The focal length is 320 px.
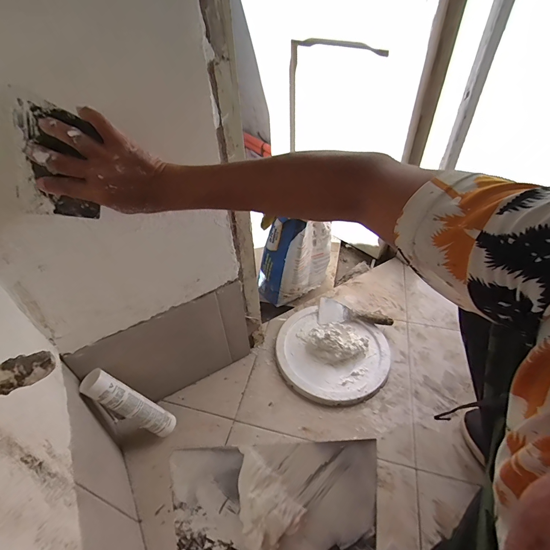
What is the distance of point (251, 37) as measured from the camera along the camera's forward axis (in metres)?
1.892

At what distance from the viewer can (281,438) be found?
2.455ft

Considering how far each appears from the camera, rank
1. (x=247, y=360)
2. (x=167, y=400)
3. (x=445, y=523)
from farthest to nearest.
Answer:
(x=247, y=360) > (x=167, y=400) > (x=445, y=523)

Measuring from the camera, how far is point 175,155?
1.744 ft

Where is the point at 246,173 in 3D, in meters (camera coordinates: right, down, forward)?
(-0.034, -0.124, 0.383)

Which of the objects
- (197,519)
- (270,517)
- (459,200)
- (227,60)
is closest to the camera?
(270,517)

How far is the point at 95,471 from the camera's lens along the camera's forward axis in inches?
20.79

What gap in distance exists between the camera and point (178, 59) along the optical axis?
439 mm

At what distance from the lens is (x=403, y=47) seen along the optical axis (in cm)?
87.3

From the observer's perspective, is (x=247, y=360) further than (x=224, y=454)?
Yes

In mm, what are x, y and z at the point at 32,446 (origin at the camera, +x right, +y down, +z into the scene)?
(-285, 202, 372)

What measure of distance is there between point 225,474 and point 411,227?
0.253 metres

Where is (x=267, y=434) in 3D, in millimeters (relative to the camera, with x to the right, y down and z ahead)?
(-18, 382, 758)

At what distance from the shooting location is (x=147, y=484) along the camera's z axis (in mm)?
677

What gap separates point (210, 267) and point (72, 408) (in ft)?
1.134

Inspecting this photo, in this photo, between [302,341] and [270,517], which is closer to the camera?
[270,517]

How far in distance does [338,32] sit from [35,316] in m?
1.167

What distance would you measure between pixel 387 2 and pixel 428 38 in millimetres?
185

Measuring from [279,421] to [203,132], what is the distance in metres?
0.663

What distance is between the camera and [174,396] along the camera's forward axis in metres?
0.836

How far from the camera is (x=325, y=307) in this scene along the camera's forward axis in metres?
1.029

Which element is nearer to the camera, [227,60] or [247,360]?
[227,60]

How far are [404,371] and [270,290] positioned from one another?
489 mm
